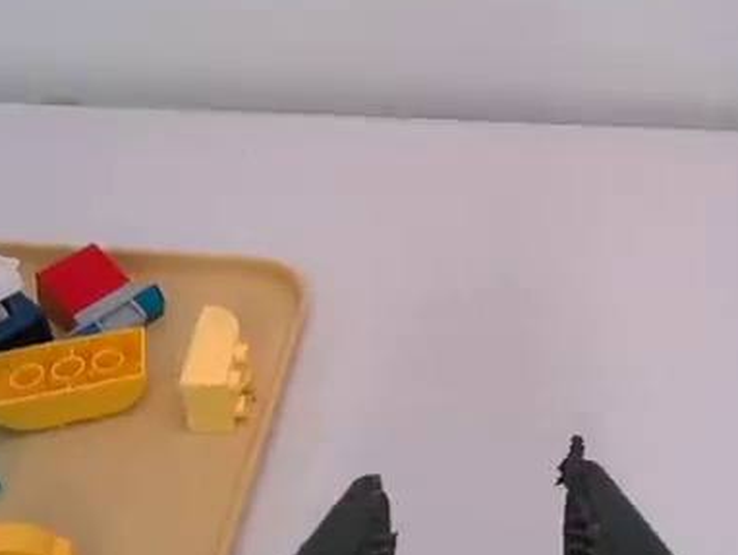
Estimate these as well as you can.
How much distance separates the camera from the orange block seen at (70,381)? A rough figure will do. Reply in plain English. 0.35 meters, roughly.
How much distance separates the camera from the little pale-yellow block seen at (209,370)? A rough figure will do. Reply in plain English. 0.33 meters, roughly.
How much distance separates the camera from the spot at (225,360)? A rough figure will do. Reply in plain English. 0.34 meters, roughly.
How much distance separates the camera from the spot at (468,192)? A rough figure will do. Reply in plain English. 0.48 meters, roughly.
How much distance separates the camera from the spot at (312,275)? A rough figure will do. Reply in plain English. 0.43 meters, roughly.
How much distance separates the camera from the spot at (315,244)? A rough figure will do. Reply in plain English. 0.45 meters, roughly.
